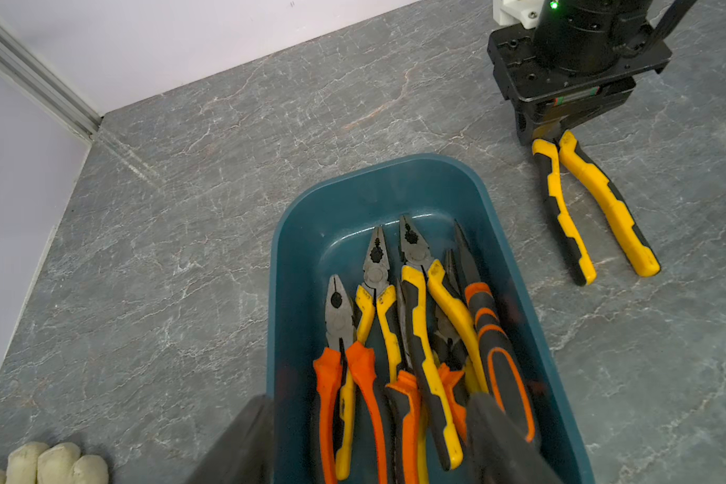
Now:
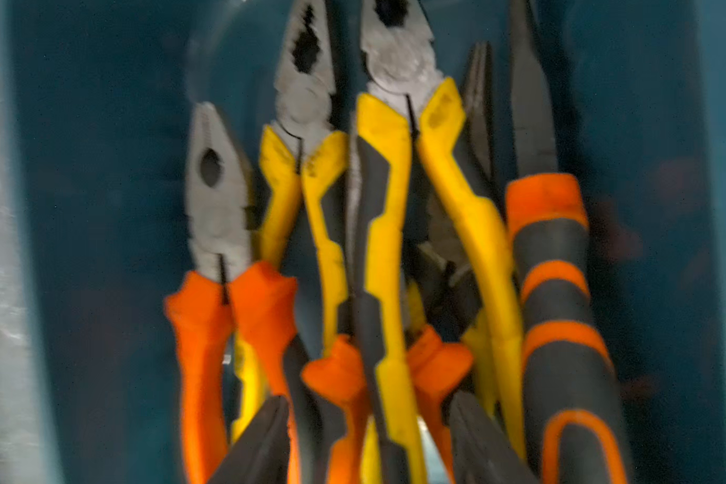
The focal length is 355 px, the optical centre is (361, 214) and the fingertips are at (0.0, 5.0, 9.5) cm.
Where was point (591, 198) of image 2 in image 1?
[498, 295]
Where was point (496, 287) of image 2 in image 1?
[467, 330]
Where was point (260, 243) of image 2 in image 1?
[357, 334]
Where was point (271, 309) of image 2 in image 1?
[365, 361]
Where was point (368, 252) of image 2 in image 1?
[413, 321]
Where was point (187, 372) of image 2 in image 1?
[322, 399]
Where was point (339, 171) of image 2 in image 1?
[393, 300]
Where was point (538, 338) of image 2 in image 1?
[481, 331]
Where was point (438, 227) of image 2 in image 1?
[441, 323]
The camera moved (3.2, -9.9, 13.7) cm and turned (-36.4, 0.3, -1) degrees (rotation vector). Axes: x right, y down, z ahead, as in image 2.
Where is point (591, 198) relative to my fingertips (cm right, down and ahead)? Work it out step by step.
Same point in image 1: (498, 295)
Lens distortion: small, but non-square pixels can throw off triangulation
Depth ≈ 9.7 cm
Right of the camera = (x - centre x) × depth / focal length = (591 - 361) × 9.7 / 355 = 6.3 cm
Down from the camera = (y - centre y) × depth / focal length = (198 - 214) × 9.7 / 355 = -0.4 cm
From the fingertips = (right, down, depth) - fingertips = (6.3, -0.4, 9.7) - (0.0, 5.0, 9.5) = (6.3, -5.4, 0.2) cm
Between the fingers? no
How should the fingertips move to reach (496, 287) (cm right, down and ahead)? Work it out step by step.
Same point in image 1: (467, 330)
Lens distortion: small
Without the rotation = (467, 330) rotated by (36.4, -0.3, 1) degrees = (465, 98)
Disparity in y = 98 - 287 = -189 px
Pixels from centre = 98 - 214 = -116 px
Depth = (focal length × move down - pixels from centre × move ahead) / disparity = (355 × (-9.9) - (-116) × 13.7) / (-189) = (-3514.5 - (-1589.2)) / (-189) = -1925.3 / (-189) = 10.2 cm
Right of the camera = (x - centre x) × depth / focal length = (496 - 361) × 10.2 / 355 = 3.9 cm
Down from the camera = (y - centre y) × depth / focal length = (287 - 214) × 10.2 / 355 = 2.1 cm
From the fingertips = (right, down, depth) - fingertips = (3.9, 2.1, 10.2) - (0.0, 5.0, 9.5) = (3.9, -2.9, 0.7) cm
Between the fingers? no
